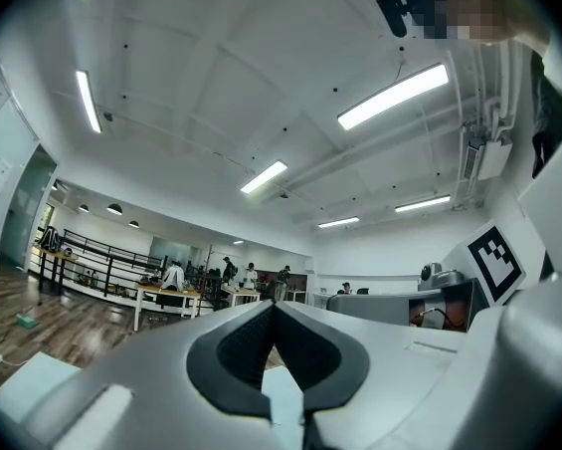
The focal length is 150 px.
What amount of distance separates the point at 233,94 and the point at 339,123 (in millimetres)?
1751

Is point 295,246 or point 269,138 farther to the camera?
point 295,246

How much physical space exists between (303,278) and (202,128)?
5.91 m

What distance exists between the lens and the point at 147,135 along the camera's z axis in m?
2.37

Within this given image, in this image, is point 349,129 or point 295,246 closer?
point 349,129

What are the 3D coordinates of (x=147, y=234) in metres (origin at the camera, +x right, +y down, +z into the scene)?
(-6.382, 0.423, 5.730)

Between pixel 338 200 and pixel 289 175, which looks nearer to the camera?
pixel 289 175

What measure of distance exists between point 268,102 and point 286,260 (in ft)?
18.53

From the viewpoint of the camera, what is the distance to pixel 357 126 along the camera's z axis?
2.11 meters

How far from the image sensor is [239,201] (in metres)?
4.27

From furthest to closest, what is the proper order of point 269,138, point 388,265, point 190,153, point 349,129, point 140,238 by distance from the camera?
point 140,238 → point 388,265 → point 190,153 → point 269,138 → point 349,129

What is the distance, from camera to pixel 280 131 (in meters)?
2.47

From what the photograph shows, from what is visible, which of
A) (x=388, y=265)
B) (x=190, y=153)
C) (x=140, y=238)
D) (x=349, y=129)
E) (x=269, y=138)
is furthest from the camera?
(x=140, y=238)

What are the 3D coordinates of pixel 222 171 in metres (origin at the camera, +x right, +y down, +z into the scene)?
(-1.512, -1.393, 3.628)

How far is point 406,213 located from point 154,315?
22.159 ft

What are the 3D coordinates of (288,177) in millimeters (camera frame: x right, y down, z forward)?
(201, -1172, 3633)

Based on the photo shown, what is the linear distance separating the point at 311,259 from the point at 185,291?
4816 millimetres

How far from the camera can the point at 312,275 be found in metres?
5.84

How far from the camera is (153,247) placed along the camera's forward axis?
568.2cm

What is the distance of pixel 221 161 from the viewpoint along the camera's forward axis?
3304 mm

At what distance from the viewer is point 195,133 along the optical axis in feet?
8.31

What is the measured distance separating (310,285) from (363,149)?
5.04 metres

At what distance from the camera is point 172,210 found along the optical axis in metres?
2.98
